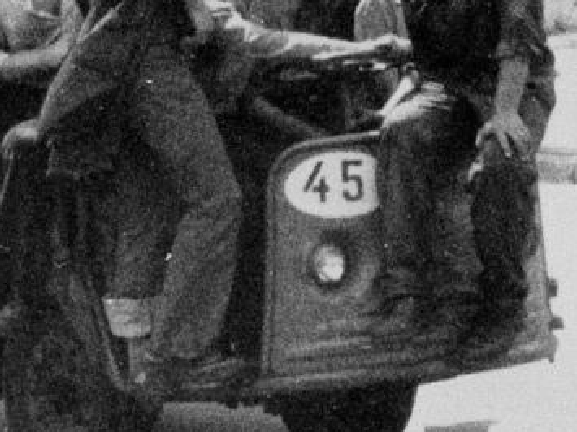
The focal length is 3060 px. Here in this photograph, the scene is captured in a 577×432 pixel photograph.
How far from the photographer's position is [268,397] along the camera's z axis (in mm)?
7773

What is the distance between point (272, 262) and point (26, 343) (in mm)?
726

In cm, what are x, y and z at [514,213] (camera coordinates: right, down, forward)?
(56, -1, 765)

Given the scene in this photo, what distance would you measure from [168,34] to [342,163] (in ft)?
1.80

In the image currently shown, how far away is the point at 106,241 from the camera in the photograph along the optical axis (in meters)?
7.63

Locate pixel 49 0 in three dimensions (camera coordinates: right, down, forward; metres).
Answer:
(-0.62, -0.56, 7.94)

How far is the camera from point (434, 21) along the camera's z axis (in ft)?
25.6

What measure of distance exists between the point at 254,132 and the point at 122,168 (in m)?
0.43

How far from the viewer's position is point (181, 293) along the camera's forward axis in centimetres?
741

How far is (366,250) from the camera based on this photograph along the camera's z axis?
7.64m

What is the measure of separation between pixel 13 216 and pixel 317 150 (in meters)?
0.80

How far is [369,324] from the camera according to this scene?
7627 millimetres

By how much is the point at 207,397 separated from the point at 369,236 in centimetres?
57

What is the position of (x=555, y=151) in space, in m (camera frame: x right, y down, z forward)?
(1.42, -0.34, 16.40)

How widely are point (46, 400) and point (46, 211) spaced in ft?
1.62

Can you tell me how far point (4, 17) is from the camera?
7.92 meters

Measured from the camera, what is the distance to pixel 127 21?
7.46 meters

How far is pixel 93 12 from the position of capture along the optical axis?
7542 millimetres
